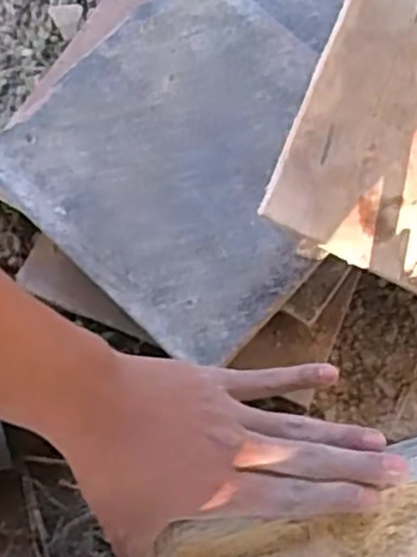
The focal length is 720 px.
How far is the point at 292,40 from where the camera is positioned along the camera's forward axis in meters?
0.56

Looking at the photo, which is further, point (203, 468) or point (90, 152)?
point (90, 152)

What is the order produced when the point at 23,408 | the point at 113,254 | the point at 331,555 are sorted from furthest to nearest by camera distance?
the point at 113,254, the point at 331,555, the point at 23,408

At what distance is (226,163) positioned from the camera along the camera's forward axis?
53.8cm

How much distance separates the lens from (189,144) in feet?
1.79

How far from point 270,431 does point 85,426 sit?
105 millimetres

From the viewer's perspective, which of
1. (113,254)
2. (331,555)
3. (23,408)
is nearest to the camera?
(23,408)

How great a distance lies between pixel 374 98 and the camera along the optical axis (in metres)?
0.50

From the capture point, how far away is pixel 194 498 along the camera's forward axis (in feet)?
1.32

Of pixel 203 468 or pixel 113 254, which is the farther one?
pixel 113 254

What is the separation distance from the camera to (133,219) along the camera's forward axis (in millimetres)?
536

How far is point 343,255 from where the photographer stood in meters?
0.50

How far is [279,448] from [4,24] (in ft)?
1.53

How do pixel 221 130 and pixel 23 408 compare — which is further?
pixel 221 130

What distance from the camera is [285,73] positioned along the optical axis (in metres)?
0.55

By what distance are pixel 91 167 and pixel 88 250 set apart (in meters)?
0.07

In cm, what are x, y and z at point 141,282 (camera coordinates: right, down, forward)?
(-4.7, 0.1, 52.6)

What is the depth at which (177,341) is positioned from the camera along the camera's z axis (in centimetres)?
51.7

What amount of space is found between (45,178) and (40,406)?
223mm

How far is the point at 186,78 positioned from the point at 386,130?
0.538 feet

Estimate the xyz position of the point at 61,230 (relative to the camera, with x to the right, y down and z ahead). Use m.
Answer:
(-0.106, -0.037, 0.541)

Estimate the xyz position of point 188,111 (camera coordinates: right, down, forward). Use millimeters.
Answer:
(-16, -130, 554)

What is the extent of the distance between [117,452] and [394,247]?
0.774 ft
